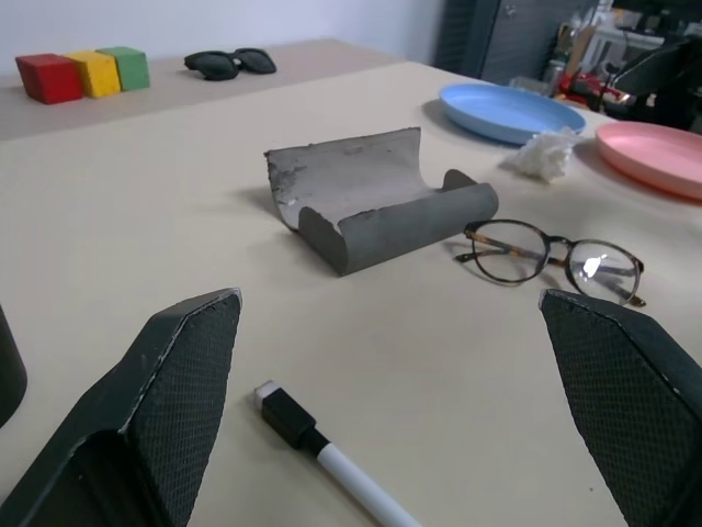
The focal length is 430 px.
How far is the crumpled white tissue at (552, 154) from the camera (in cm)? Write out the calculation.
True size ≈ 4.7 cm
Opposite edges: (526, 142), (569, 162)
Size in the image = √((569 − 526)² + (162 − 142)²) = 47 px
Depth = focal length × true size / size in the image = 430 × 4.7 / 47 = 43.0 cm
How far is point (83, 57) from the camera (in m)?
0.485
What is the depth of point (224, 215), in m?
0.319
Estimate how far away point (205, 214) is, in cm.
31.8
